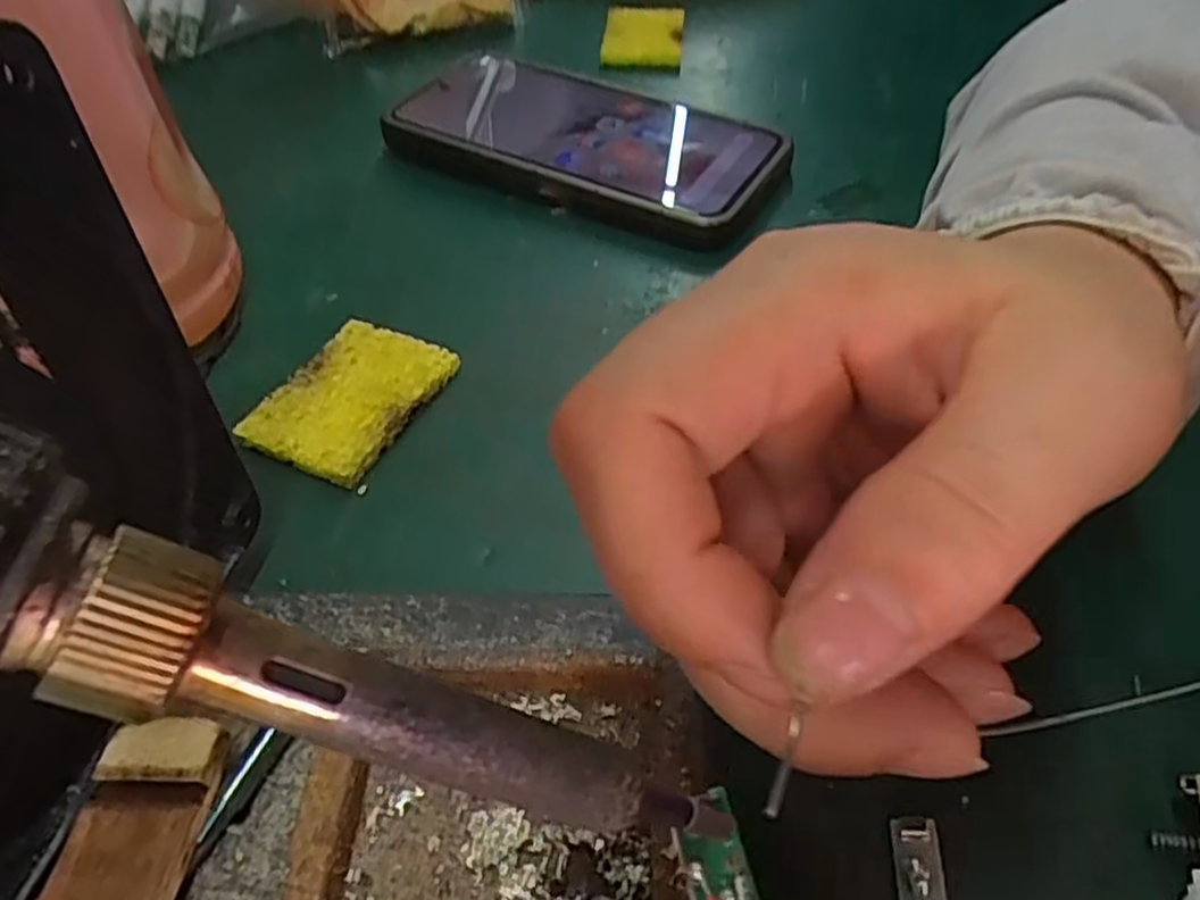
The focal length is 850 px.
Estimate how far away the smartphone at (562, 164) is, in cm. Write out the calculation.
Edges: (406, 97), (766, 201)
Actual span parallel to the image plane ≈ 14.9 cm
Apparent span = √((766 − 406)² + (201 − 97)²) = 375 px
Depth = focal length × actual span / apparent span = 850 × 14.9 / 375 = 33.8 cm
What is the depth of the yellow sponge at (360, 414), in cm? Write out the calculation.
Edges: (233, 431), (460, 362)
Actual span parallel to the image plane ≈ 7.1 cm
Apparent span = √((460 − 233)² + (431 − 362)²) = 237 px
Depth = focal length × actual span / apparent span = 850 × 7.1 / 237 = 25.5 cm
